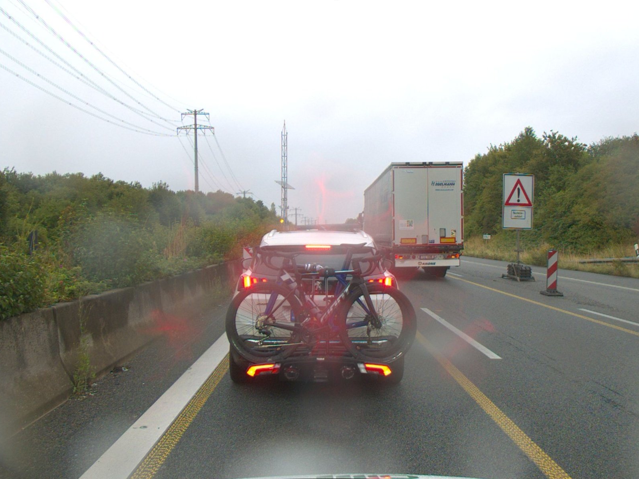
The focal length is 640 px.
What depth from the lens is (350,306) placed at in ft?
18.6

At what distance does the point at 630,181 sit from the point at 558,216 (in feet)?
27.9

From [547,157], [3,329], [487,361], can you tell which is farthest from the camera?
[547,157]

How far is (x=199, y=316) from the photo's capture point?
40.0 feet

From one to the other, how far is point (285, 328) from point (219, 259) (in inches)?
435

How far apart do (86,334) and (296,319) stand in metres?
2.17

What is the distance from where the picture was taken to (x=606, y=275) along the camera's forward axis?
85.8 ft

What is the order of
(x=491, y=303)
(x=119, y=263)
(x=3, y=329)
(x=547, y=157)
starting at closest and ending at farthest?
(x=3, y=329) < (x=119, y=263) < (x=491, y=303) < (x=547, y=157)

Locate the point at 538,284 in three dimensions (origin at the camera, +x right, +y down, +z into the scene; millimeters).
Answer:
(7307, 1433, 21385)

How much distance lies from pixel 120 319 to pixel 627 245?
114 feet

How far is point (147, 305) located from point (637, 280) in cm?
1967

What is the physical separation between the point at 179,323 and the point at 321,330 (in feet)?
17.7

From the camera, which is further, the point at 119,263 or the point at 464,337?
the point at 464,337

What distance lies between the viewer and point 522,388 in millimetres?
6644

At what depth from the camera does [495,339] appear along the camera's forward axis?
975 centimetres

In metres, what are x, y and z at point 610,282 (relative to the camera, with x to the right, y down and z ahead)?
(10.19, 1.43, 22.39)

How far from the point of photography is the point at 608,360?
26.2 ft

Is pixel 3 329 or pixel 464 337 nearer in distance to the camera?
pixel 3 329

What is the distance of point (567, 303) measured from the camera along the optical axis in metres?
15.1

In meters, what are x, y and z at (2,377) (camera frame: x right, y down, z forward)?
(-2.50, 1.04, 5.14)

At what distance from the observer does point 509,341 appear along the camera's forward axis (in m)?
9.45

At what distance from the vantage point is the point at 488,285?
20.6 m

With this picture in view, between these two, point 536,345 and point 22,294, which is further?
point 536,345
